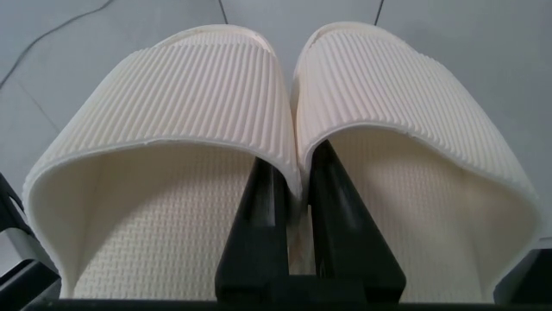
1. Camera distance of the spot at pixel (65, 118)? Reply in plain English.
It's about 74.1 cm away.
